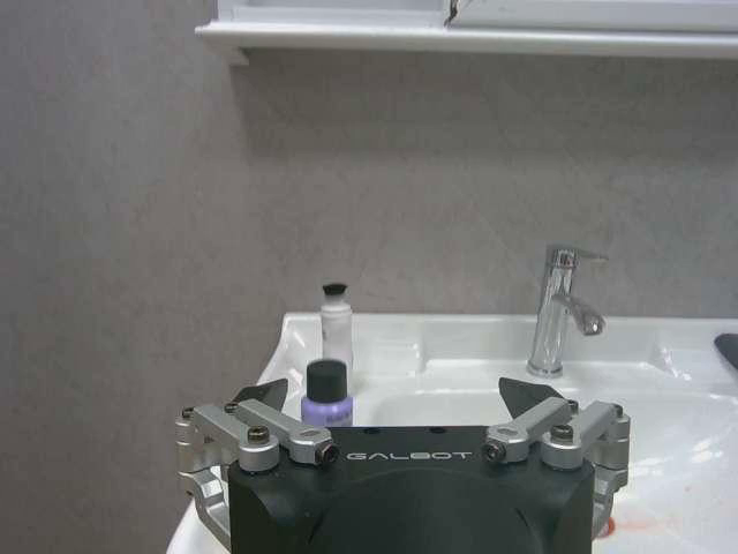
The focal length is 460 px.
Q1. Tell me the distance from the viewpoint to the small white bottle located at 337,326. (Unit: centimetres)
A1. 56.0cm.

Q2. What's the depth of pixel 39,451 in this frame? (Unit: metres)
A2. Pixel 39,451 sits about 0.792m away.

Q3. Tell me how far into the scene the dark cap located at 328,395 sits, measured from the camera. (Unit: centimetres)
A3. Looks like 36.2cm.

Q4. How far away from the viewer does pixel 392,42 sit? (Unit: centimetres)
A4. Approximately 53.5cm.

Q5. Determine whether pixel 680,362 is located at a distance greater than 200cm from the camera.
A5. No

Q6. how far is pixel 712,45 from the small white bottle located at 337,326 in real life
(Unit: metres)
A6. It comes to 0.564m.

